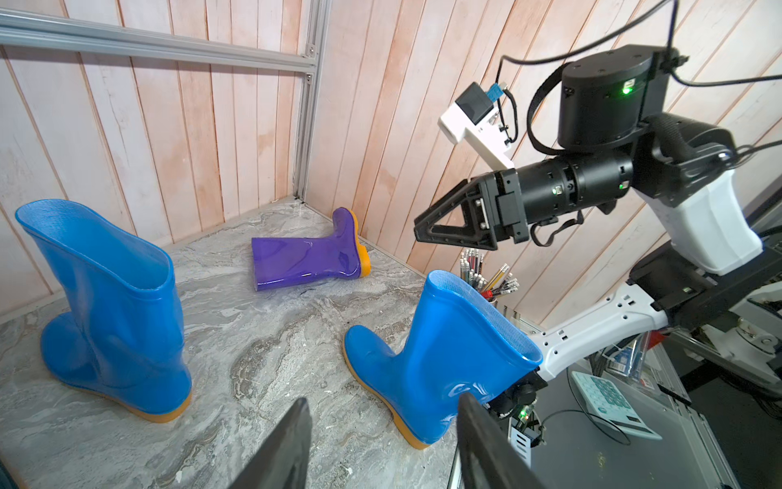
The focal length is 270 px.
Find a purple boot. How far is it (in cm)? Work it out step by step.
Location: (291, 260)
Edges: (253, 254), (358, 241)
Apparent size = sqrt((358 - 253)^2 + (254 - 241)^2) = 106 px
Real size: about 24.9 cm
Distance = focal length * real size / apparent size = 270 * 24.9 / 106 = 63.4 cm
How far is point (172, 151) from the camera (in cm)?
55.9
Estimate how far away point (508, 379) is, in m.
0.34
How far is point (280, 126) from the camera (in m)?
0.78
